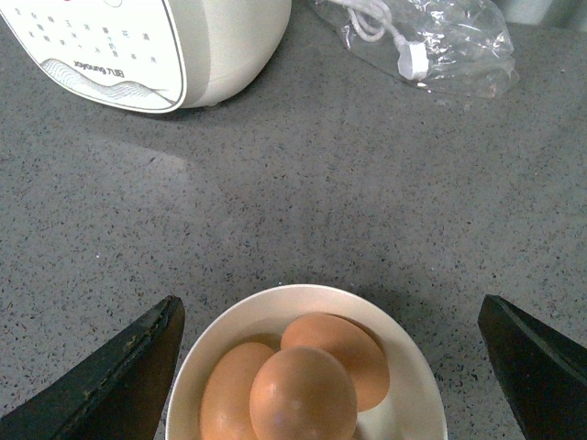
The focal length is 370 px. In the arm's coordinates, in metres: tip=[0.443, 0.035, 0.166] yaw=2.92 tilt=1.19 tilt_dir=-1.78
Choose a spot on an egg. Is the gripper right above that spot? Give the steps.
Egg: pixel (303, 395)
Spot straight below the gripper: (317, 355)
Gap right in the picture ≈ -0.005 m
Gap up in the picture ≈ -0.013 m
Picture right, in the arm's axes = (cos(yaw), sin(yaw)) = (cos(2.92), sin(2.92)) = (-0.976, 0.220)
Picture up, in the arm's axes = (-sin(yaw), cos(yaw)) = (-0.220, -0.976)
Move = gap right × picture right + gap up × picture up = -0.005 × (-0.976, 0.220) + (-0.013) × (-0.220, -0.976) = (0.008, 0.012) m
Target = tip + move = (0.443, 0.035) + (0.008, 0.012) = (0.451, 0.047) m
Distance to move = √(0.008² + 0.012²) = 0.014 m
Lined up (within 0.02 m)? 0.014 < 0.02, so yes
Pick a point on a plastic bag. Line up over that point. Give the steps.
Plastic bag: pixel (422, 41)
Spot straight below the gripper: (317, 355)
Gap right in the picture ≈ 0.107 m
Gap up in the picture ≈ 0.298 m
Picture right, in the arm's axes = (cos(yaw), sin(yaw)) = (cos(2.92), sin(2.92)) = (-0.976, 0.220)
Picture up, in the arm's axes = (-sin(yaw), cos(yaw)) = (-0.220, -0.976)
Move = gap right × picture right + gap up × picture up = 0.107 × (-0.976, 0.220) + 0.298 × (-0.220, -0.976) = (-0.170, -0.267) m
Target = tip + move = (0.443, 0.035) + (-0.170, -0.267) = (0.273, -0.232) m
Distance to move = √((-0.170)² + (-0.267)²) = 0.317 m
Lined up before moving (within 0.02 m)? 0.317 ≥ 0.02, so no
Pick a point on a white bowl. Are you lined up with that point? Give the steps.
White bowl: pixel (404, 348)
Spot straight below the gripper: (317, 355)
Gap right in the picture ≈ 0.042 m
Gap up in the picture ≈ 0.015 m
Picture right, in the arm's axes = (cos(yaw), sin(yaw)) = (cos(2.92), sin(2.92)) = (-0.976, 0.220)
Picture up, in the arm's axes = (-sin(yaw), cos(yaw)) = (-0.220, -0.976)
Move = gap right × picture right + gap up × picture up = 0.042 × (-0.976, 0.220) + 0.015 × (-0.220, -0.976) = (-0.044, -0.005) m
Target = tip + move = (0.443, 0.035) + (-0.044, -0.005) = (0.399, 0.030) m
Distance to move = √((-0.044)² + (-0.005)²) = 0.044 m
Lined up (within 0.02 m)? 0.044 ≥ 0.02, so no
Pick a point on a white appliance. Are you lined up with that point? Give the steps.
White appliance: pixel (138, 47)
Spot straight below the gripper: (317, 355)
Gap right in the picture ≈ -0.116 m
Gap up in the picture ≈ 0.202 m
Picture right, in the arm's axes = (cos(yaw), sin(yaw)) = (cos(2.92), sin(2.92)) = (-0.976, 0.220)
Picture up, in the arm's axes = (-sin(yaw), cos(yaw)) = (-0.220, -0.976)
Move = gap right × picture right + gap up × picture up = -0.116 × (-0.976, 0.220) + 0.202 × (-0.220, -0.976) = (0.069, -0.223) m
Target = tip + move = (0.443, 0.035) + (0.069, -0.223) = (0.512, -0.188) m
Distance to move = √(0.069² + (-0.223)²) = 0.233 m
Lined up (within 0.02 m)? 0.233 ≥ 0.02, so no
